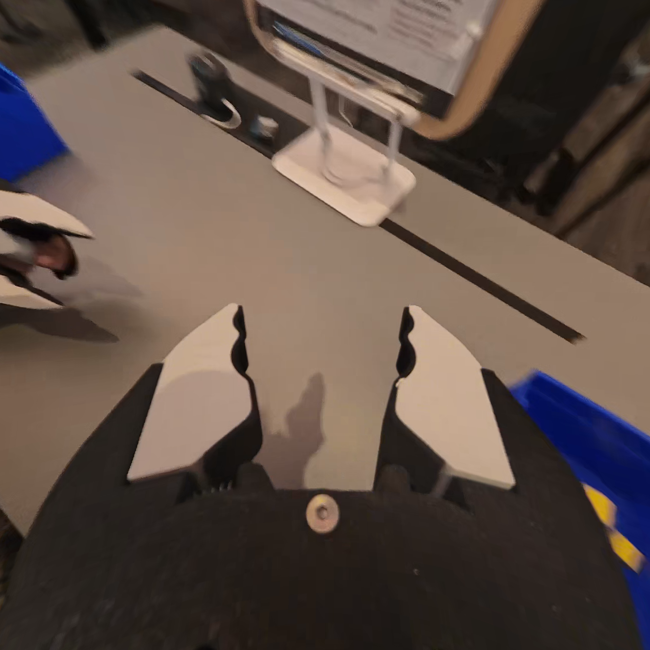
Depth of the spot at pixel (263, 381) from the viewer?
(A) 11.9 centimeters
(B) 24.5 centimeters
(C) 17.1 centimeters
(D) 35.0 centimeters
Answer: D
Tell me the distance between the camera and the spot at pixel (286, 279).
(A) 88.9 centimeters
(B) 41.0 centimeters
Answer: B
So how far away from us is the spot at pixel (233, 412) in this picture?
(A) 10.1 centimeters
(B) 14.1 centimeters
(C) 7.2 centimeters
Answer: C
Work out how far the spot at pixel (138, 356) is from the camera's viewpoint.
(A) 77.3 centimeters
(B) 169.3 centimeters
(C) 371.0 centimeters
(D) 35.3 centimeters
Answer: D
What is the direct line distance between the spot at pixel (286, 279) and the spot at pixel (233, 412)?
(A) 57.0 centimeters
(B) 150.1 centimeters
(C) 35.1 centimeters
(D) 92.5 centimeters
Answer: C
